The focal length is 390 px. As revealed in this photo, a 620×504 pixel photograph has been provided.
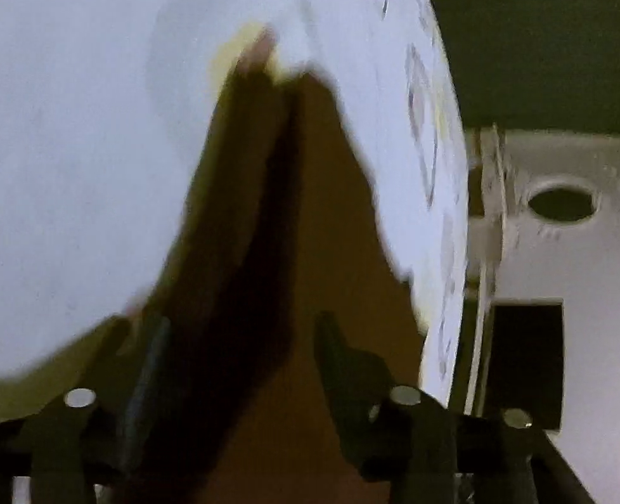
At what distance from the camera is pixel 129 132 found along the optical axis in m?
0.108

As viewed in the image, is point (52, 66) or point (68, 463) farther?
point (52, 66)

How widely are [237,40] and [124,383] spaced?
155 mm

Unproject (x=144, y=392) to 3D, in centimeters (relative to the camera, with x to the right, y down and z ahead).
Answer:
(-3.4, 3.1, 7.4)

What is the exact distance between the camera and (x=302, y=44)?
0.222 m

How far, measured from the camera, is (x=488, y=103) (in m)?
2.855

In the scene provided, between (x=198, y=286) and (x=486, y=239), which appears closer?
(x=198, y=286)

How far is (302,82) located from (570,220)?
3.237 m

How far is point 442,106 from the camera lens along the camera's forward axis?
38.18 inches

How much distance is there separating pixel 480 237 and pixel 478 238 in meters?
0.016

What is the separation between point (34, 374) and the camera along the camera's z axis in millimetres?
79

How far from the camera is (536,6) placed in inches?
80.21

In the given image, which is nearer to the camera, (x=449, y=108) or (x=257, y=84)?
(x=257, y=84)

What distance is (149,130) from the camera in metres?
0.116

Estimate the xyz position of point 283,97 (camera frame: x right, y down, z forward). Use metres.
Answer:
(-0.012, -0.079, 0.187)

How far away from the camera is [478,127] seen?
10.071ft

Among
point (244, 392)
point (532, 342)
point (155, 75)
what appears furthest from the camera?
point (532, 342)

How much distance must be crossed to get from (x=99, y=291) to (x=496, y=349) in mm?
2340

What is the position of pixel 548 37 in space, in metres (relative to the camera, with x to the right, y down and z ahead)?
(1.911, -1.534, 2.205)

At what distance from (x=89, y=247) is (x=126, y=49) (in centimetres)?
6.7

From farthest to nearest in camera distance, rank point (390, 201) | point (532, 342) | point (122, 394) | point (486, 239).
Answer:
point (486, 239)
point (532, 342)
point (390, 201)
point (122, 394)

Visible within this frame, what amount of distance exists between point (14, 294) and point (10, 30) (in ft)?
0.233

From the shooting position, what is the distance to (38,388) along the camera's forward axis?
0.263ft
